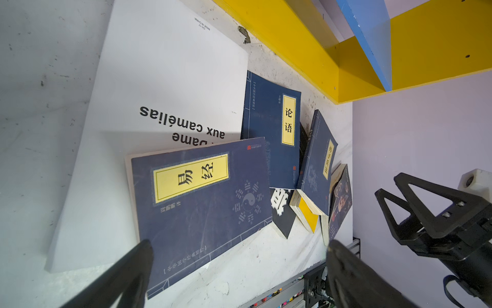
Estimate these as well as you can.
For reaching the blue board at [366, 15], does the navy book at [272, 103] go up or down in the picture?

up

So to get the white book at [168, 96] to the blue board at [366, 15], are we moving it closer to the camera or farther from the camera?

farther

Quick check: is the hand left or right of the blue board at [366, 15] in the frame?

left

